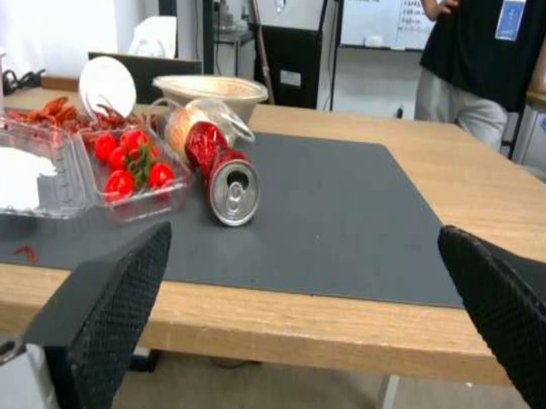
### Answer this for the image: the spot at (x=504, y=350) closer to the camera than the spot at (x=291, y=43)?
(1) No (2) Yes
(2)

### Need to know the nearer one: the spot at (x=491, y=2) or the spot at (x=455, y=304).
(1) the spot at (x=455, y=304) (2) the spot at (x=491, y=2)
(1)

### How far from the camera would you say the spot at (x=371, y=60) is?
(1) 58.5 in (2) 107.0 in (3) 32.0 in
(2)

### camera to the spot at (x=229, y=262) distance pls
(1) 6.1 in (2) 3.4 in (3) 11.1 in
(3)

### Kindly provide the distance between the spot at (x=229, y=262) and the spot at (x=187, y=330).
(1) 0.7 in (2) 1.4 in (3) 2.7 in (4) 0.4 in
(3)

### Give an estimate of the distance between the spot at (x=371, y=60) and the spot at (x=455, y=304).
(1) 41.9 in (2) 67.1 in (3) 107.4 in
(3)

